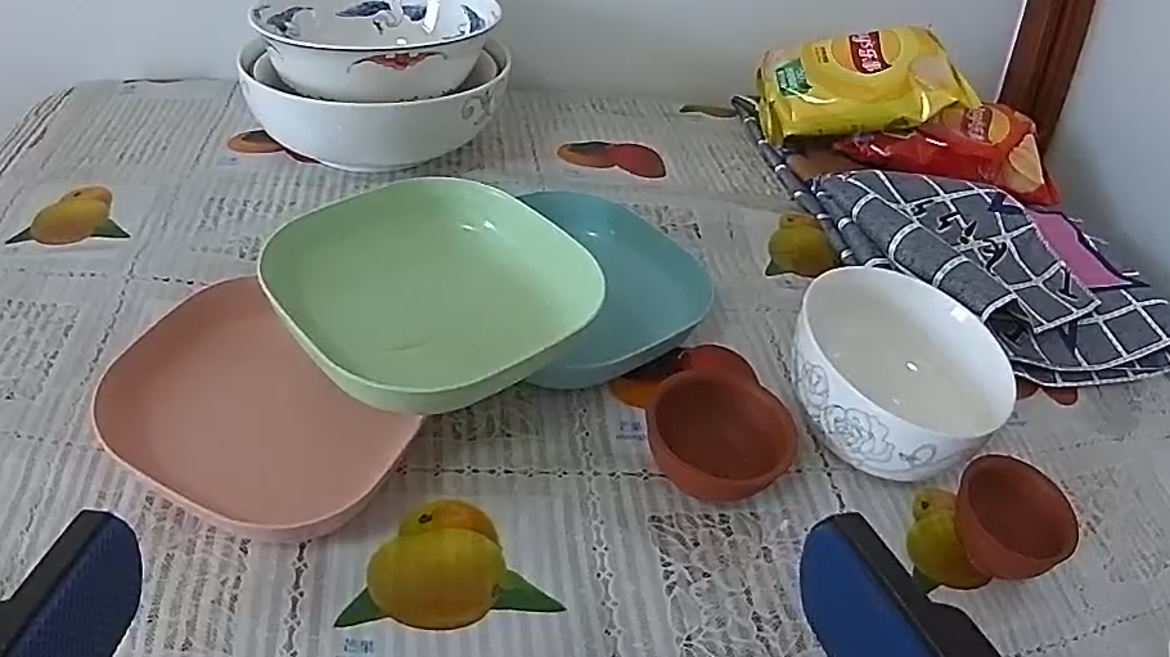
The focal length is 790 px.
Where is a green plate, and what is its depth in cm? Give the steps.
Location: (424, 296)
Edge pixels: (300, 342), (573, 237)
Size in pixels = √((573 − 300)² + (342 − 237)²) = 292 px
Real size ≈ 14.0 cm
Depth = focal length × real size ÷ size in pixels = 790 × 14.0 ÷ 292 = 37.9 cm
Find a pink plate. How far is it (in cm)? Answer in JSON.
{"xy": [232, 423], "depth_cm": 34.6}
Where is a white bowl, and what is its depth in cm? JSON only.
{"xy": [904, 383], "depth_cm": 38.2}
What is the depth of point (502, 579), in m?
0.301
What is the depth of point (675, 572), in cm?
30.6
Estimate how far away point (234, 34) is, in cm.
63.8
